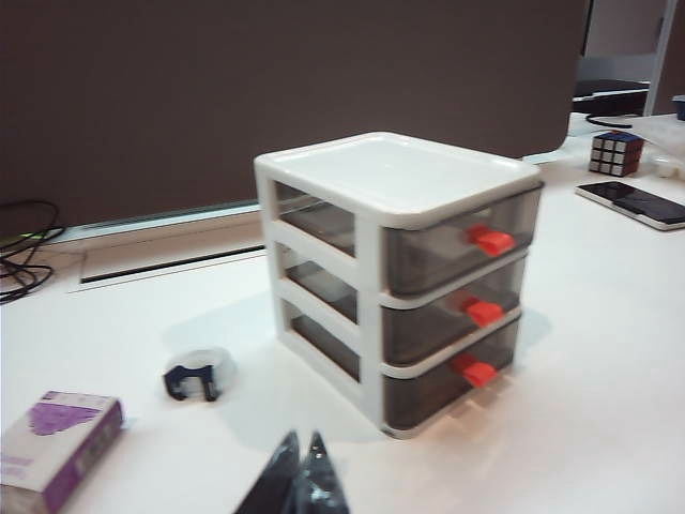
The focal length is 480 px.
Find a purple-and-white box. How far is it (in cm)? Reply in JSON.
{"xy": [58, 439], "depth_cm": 29.0}
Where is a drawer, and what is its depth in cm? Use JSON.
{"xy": [412, 398], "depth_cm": 30.8}
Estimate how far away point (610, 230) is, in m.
0.607
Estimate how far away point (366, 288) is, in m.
0.288
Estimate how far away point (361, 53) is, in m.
0.651
